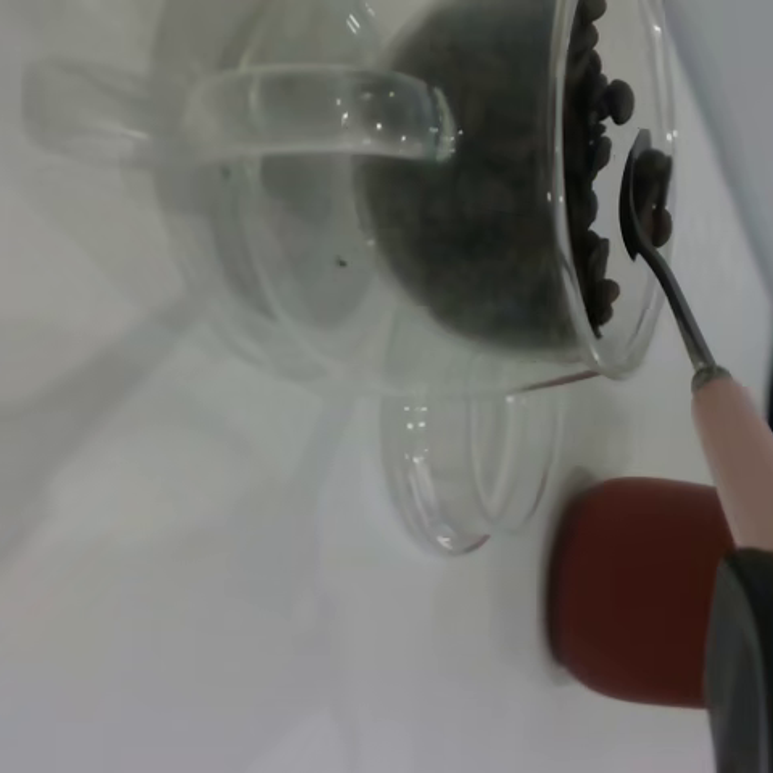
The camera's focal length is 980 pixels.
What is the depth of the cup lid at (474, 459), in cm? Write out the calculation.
Actual span ≈ 5.4 cm
Edges: (470, 399), (481, 546)
Span in the image = √((481 − 470)² + (546 − 399)²) = 147 px
Depth = focal length × actual span ÷ span in the image = 980 × 5.4 ÷ 147 = 36.0 cm
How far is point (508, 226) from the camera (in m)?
0.178
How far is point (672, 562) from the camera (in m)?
0.376
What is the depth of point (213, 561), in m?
0.220
